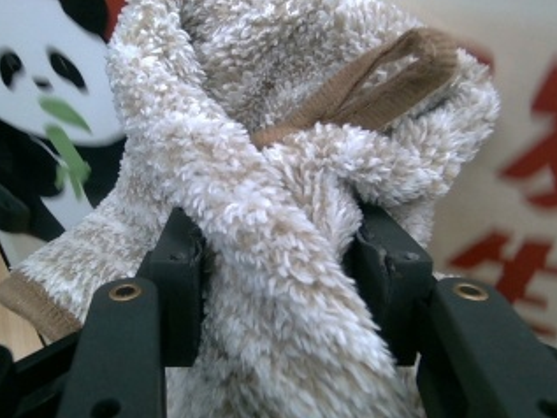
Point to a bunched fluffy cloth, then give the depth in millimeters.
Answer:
(285, 199), 78 millimeters

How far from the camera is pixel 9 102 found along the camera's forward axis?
0.162m

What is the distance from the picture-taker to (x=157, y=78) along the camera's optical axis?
8.4cm

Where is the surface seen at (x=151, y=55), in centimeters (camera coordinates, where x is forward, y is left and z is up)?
(8.5, 2.9, 3.5)

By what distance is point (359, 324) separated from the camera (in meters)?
0.068

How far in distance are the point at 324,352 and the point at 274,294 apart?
1.3 centimetres

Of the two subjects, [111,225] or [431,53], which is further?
[111,225]

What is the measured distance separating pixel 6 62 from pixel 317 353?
0.172 m

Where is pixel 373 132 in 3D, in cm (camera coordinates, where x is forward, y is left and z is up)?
(8.8, -2.1, 1.7)

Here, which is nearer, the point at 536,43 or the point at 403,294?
the point at 403,294

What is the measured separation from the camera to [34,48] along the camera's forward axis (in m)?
0.143

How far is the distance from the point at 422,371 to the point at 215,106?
7.1 cm

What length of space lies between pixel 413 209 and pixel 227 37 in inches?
2.39

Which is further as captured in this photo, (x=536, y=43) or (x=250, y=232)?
(x=536, y=43)

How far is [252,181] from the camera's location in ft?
0.257

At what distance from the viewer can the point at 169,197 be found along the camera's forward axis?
0.086 metres

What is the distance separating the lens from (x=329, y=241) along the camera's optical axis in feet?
0.279

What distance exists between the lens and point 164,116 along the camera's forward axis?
82mm
